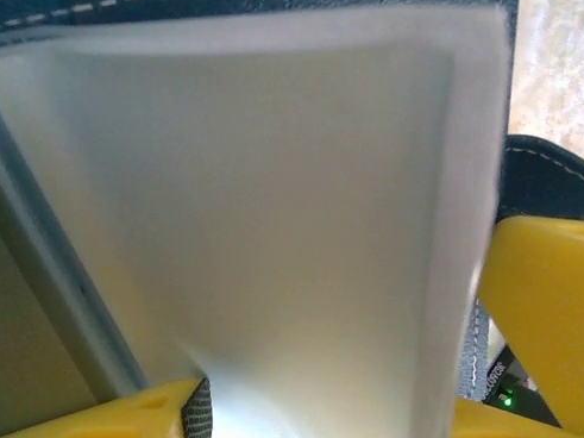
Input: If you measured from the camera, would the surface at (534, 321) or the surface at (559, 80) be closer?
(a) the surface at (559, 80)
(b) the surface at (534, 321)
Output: b
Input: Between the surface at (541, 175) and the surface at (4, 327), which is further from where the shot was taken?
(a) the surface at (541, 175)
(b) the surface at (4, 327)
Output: a
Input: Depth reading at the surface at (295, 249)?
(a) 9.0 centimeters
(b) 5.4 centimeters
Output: a
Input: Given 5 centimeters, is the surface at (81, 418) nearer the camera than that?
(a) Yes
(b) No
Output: b
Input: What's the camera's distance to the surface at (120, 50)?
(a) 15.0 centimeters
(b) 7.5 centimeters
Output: b
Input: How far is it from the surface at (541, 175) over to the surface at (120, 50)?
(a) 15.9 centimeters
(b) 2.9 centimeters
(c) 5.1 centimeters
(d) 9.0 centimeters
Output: d
